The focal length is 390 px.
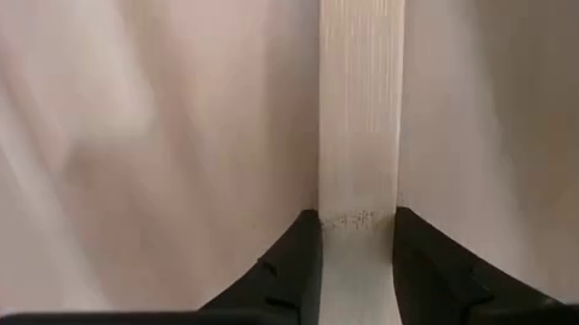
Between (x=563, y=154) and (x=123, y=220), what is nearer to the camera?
(x=563, y=154)

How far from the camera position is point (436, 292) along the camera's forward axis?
0.067 metres

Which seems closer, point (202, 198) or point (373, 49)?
point (373, 49)

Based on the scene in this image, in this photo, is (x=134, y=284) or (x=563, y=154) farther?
(x=134, y=284)

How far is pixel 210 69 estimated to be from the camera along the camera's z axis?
0.110 metres

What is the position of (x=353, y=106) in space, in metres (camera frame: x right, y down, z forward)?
(0.016, -0.014, 0.095)

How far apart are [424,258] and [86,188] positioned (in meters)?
0.103

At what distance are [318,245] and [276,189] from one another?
1.29 inches

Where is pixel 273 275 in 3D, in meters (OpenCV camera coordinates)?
(-0.003, 0.019, 0.068)

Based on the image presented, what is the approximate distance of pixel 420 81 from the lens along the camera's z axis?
0.101 meters

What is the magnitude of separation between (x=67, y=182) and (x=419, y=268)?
0.354ft

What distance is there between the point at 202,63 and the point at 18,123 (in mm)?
61

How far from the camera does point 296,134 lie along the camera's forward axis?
0.110 metres

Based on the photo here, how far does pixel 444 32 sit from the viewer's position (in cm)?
9.7

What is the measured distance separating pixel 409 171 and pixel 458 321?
0.176 feet

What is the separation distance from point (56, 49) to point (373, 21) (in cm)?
8.9

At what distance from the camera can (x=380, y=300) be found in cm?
10.4

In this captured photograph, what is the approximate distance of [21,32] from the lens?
0.382ft

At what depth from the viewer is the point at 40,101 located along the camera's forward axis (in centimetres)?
12.1

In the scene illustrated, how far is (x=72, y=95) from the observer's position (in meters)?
0.119

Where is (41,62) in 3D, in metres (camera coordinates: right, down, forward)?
(-0.071, -0.029, 0.118)
